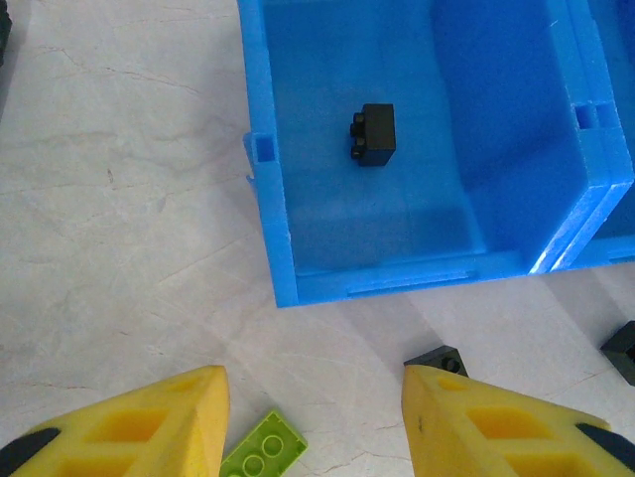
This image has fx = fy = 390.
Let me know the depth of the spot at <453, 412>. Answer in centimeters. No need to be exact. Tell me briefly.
It's about 7 centimeters away.
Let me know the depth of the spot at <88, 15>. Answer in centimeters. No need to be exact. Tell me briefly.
It's about 29 centimeters away.
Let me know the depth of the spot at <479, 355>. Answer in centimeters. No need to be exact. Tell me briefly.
It's about 26 centimeters away.
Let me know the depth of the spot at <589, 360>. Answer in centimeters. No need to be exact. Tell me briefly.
It's about 27 centimeters away.
